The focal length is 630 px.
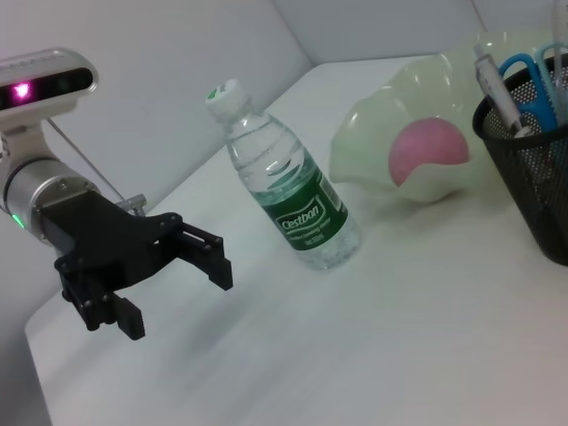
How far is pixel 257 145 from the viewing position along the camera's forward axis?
1.637 ft

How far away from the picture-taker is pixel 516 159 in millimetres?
357

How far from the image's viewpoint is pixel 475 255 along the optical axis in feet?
1.487

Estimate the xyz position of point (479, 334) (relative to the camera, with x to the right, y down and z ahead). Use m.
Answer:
(0.122, 0.076, 0.395)

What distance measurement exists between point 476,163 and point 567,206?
0.327ft

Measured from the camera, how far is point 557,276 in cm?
39.5

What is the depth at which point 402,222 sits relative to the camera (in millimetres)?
535

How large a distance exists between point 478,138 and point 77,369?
0.469 meters

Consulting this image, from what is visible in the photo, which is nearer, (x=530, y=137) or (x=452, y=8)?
(x=530, y=137)

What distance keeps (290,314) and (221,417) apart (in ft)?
0.330

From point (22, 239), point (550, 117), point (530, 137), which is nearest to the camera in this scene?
point (530, 137)

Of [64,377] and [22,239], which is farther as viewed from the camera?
[22,239]

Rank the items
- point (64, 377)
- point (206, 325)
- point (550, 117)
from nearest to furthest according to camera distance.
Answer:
point (550, 117) → point (206, 325) → point (64, 377)

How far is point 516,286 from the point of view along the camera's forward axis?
408 mm

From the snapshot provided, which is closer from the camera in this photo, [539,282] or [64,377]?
[539,282]

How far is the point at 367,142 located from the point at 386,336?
22.9 centimetres

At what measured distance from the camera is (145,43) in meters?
0.907

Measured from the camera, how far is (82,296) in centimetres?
42.4

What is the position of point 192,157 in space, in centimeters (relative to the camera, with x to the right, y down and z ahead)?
(-14.1, -8.6, 97.1)

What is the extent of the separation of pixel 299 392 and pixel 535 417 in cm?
16.8

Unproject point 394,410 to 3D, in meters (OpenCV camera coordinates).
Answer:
(0.067, 0.121, 0.387)

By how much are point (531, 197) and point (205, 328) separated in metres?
0.328

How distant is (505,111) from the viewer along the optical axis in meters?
0.382
